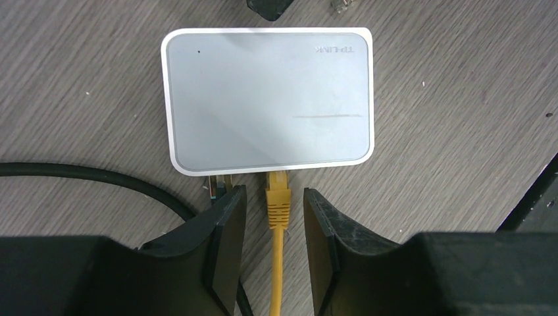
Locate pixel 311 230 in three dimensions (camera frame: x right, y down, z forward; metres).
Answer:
(0.013, 0.028, 0.110)

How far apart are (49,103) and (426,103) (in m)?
0.21

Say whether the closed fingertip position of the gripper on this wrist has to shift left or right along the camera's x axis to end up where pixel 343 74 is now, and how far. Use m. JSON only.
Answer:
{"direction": "right", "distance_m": 0.036}

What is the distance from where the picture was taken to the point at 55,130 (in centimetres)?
14.7

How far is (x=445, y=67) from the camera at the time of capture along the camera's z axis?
17.4 cm

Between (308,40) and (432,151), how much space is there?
0.11 metres

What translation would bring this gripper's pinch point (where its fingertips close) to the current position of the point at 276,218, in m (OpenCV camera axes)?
(0.002, 0.015, 0.006)

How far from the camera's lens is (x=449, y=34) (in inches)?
6.76

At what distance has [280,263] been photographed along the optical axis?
0.16m

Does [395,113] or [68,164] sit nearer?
[68,164]

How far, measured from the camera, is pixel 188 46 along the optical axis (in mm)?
131

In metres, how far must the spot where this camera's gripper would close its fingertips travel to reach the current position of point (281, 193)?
0.006

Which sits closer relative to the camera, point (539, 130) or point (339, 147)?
point (339, 147)

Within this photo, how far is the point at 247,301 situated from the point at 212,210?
0.09 metres

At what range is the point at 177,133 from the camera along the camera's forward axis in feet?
0.45

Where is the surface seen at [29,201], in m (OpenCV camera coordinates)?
(-0.132, 0.023, 0.149)

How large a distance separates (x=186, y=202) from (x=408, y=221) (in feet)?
0.45

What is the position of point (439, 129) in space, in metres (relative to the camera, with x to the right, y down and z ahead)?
(0.101, -0.018, 0.177)

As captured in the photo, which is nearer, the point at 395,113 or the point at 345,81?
the point at 345,81

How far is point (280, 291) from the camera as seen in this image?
0.16 metres

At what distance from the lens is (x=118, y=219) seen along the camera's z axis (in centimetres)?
15.6

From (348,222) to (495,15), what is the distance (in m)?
0.18

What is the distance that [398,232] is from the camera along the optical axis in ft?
0.59

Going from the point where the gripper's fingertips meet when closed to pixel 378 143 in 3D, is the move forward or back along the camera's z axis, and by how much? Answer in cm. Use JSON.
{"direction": "forward", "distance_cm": 2.3}

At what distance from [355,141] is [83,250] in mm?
134
